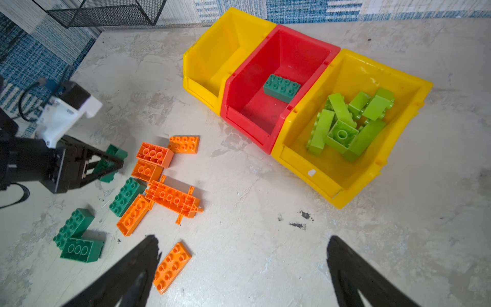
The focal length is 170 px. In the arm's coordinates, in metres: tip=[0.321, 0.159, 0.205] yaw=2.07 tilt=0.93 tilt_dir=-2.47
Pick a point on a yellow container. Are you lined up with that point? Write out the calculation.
Yellow container: at (338, 171)
Where the gripper would land if lowered vertically: (269, 243)
Offset right in the image ≈ 0.114 m
Offset up in the image ≈ 0.095 m
Image right, in the arm's axes = (cos(yaw), sin(yaw)) = (cos(2.07), sin(2.07)) = (-0.479, 0.878)
Image up, in the arm's axes = (-sin(yaw), cos(yaw)) = (-0.878, -0.479)
Move = offset right · image right + offset up · image up = 0.114 · (-0.479, 0.878) + 0.095 · (-0.878, -0.479) = (-0.138, 0.055) m
Target = tip + move = (0.321, 0.159) + (-0.138, 0.055) = (0.183, 0.214) m
Length of the move = √((-0.138)² + 0.055²) = 0.149 m
Lined up (within 0.02 m)? 0.149 ≥ 0.02, so no
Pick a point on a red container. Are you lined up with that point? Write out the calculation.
Red container: at (290, 54)
Where the gripper would land if lowered vertically: (269, 243)
Offset right in the image ≈ 0.066 m
Offset up in the image ≈ 0.299 m
Image right, in the arm's axes = (cos(yaw), sin(yaw)) = (cos(2.07), sin(2.07)) = (-0.479, 0.878)
Image up, in the arm's axes = (-sin(yaw), cos(yaw)) = (-0.878, -0.479)
Move = offset right · image right + offset up · image up = 0.066 · (-0.479, 0.878) + 0.299 · (-0.878, -0.479) = (-0.294, -0.085) m
Target = tip + move = (0.321, 0.159) + (-0.294, -0.085) = (0.027, 0.074) m
Length of the move = √((-0.294)² + (-0.085)²) = 0.306 m
Lined up (within 0.02 m)? 0.306 ≥ 0.02, so no
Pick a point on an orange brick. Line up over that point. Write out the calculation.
Orange brick: at (169, 269)
Where the gripper would land if lowered vertically: (269, 243)
Offset right in the image ≈ -0.158 m
Offset up in the image ≈ -0.033 m
Image right, in the arm's axes = (cos(yaw), sin(yaw)) = (cos(2.07), sin(2.07)) = (-0.479, 0.878)
Image up, in the arm's axes = (-sin(yaw), cos(yaw)) = (-0.878, -0.479)
Move = offset right · image right + offset up · image up = -0.158 · (-0.479, 0.878) + (-0.033) · (-0.878, -0.479) = (0.105, -0.123) m
Target = tip + move = (0.321, 0.159) + (0.105, -0.123) = (0.426, 0.036) m
Length of the move = √(0.105² + (-0.123)²) = 0.162 m
Lined up before moving (within 0.02 m)? 0.162 ≥ 0.02, so no
